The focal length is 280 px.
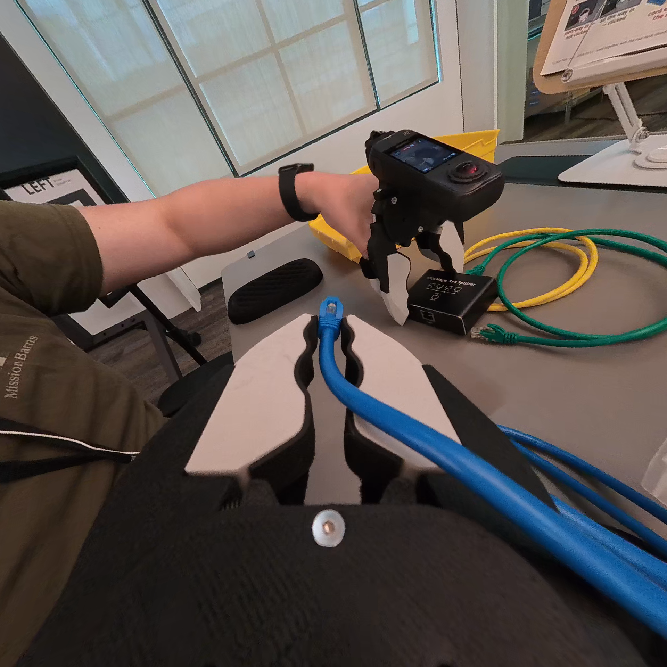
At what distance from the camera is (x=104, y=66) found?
200.2cm

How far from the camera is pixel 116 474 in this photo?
0.274 m

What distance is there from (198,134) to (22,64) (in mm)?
1648

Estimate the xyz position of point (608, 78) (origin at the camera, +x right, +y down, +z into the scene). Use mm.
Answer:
(337, -313, 344)

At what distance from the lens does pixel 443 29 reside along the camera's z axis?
2.585 metres

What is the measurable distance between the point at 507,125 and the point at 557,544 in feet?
13.440

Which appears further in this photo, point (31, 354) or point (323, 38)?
point (323, 38)

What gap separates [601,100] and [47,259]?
4.649m

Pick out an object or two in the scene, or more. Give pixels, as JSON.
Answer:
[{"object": "blue cord", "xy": [426, 429]}]

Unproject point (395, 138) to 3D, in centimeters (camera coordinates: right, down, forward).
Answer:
(5.2, -16.3, 23.4)

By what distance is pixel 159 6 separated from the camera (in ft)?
6.463

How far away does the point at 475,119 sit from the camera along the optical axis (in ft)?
9.557

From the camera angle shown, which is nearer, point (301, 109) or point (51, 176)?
point (51, 176)

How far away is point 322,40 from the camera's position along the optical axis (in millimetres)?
2371

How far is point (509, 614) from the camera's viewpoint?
41 mm

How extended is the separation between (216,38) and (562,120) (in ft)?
10.883

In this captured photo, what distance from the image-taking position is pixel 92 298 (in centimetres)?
35.1
